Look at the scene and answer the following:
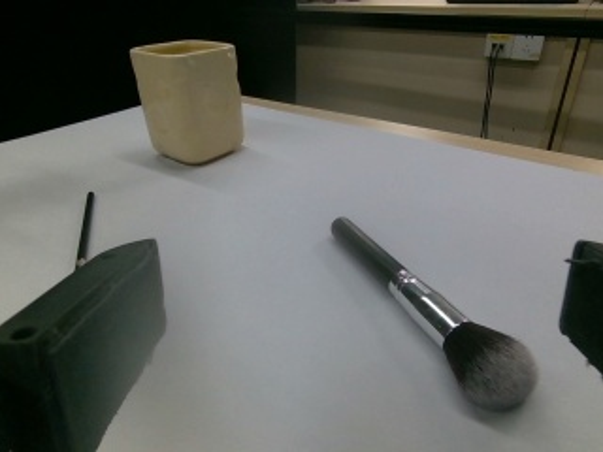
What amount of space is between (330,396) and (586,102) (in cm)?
144.0

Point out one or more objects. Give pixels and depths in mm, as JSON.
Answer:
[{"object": "cream square cup", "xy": [189, 98], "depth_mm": 387}, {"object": "wall socket", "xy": [511, 46], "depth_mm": 1250}, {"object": "fluffy makeup brush", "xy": [434, 315], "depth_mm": 203}]

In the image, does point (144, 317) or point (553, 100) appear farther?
point (553, 100)

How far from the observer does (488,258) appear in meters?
0.264

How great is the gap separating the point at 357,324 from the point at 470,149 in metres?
0.291

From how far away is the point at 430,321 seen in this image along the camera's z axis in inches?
8.01

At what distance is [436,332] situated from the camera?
7.83 inches

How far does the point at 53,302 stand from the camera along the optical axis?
0.209ft

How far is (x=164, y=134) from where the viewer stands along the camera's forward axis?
1.371 ft

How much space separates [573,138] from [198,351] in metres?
1.477

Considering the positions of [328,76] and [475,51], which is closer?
[475,51]

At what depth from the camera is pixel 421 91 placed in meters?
1.491

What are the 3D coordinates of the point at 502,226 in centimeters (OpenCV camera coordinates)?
(14.9, 0.1, 29.5)

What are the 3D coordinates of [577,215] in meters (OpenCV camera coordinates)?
(0.213, -0.008, 0.302)

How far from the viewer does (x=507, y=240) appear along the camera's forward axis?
0.921ft

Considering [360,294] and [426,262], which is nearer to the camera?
[360,294]

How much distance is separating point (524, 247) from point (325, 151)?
9.21 inches

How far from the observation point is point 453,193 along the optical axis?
0.346m
